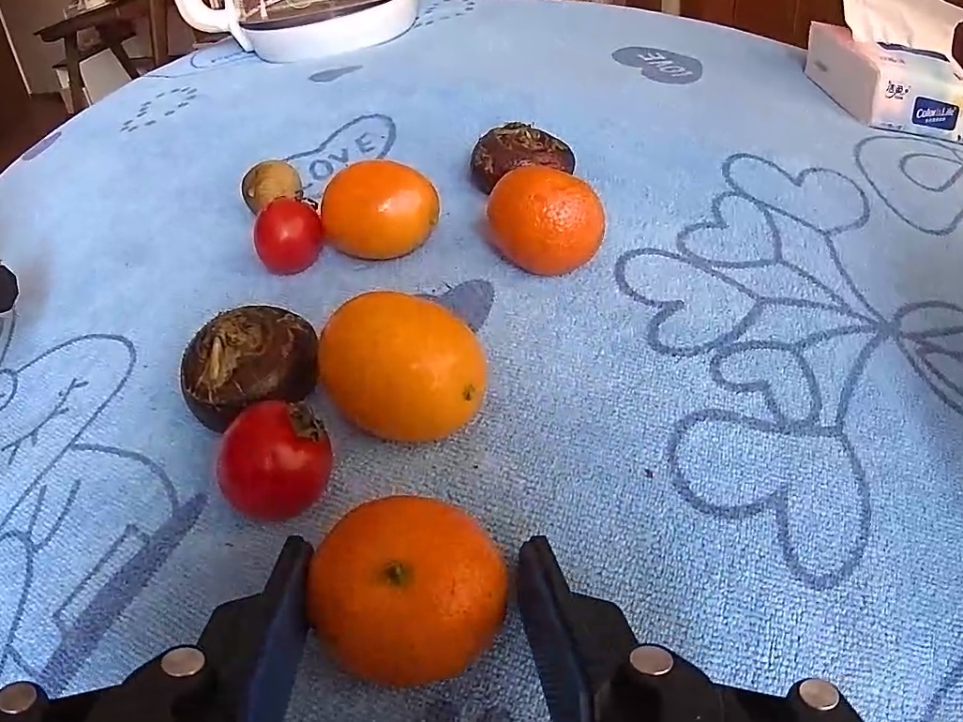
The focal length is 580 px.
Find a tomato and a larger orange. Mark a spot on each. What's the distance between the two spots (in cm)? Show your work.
Tomato: at (273, 459), depth: about 13.0 cm
Larger orange: at (402, 366), depth: about 13.3 cm
Gap across the image: about 3.7 cm
Depth gap = 13.3 - 13.0 = 0.3 cm
Total distance = sqrt(gap across the image^2 + depth gap^2) = sqrt(3.7^2 + 0.3^2) = 3.7 cm
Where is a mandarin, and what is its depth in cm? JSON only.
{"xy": [408, 592], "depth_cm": 9.7}
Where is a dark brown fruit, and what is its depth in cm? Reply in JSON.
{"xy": [250, 366], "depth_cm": 15.2}
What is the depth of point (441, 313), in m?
0.140
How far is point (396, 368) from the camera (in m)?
0.134
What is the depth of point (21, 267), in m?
0.247
